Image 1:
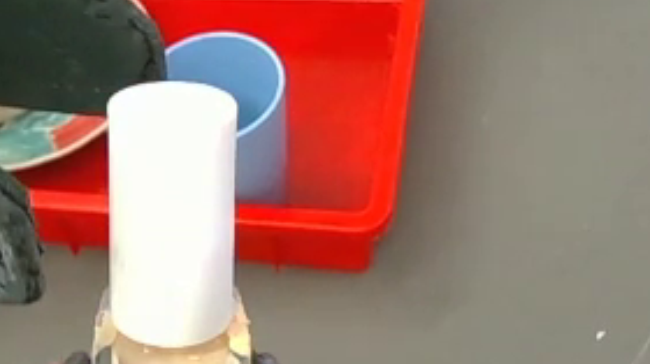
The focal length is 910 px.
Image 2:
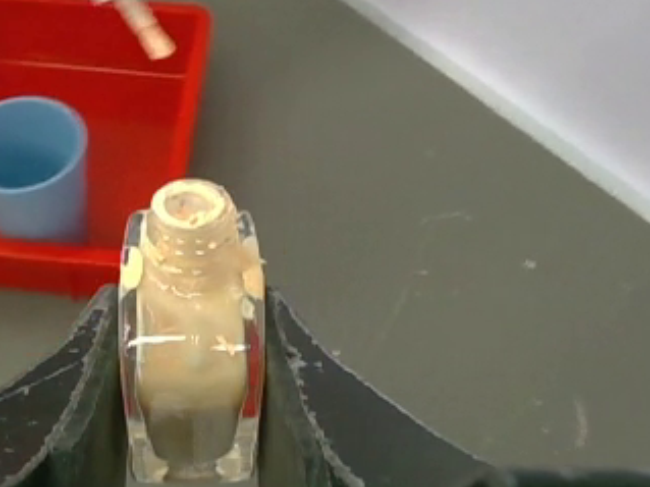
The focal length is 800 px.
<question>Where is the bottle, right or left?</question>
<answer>left</answer>
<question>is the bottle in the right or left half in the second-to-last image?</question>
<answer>left</answer>
